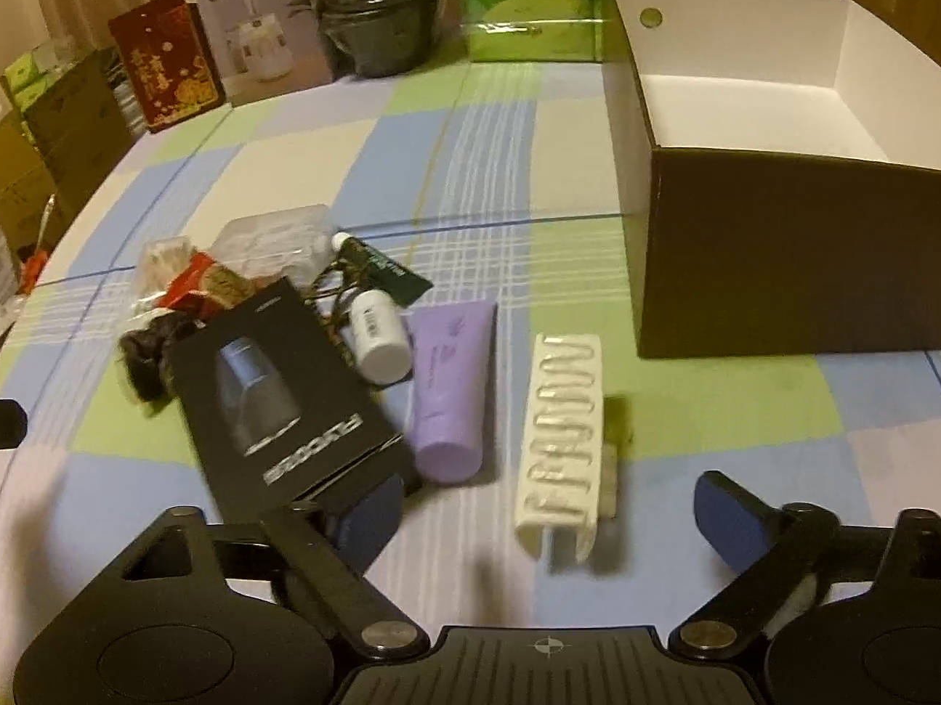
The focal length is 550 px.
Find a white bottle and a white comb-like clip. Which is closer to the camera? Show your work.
White bottle: at (379, 336), depth ≈ 24.8 cm
White comb-like clip: at (561, 445), depth ≈ 18.9 cm
Depths: 18.9 < 24.8
Answer: white comb-like clip
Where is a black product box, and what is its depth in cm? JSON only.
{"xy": [288, 398], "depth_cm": 20.5}
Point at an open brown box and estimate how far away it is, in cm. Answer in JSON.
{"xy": [826, 173], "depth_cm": 17.3}
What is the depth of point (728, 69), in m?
0.452
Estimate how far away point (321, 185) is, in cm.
38.6
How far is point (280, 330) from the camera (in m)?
0.231
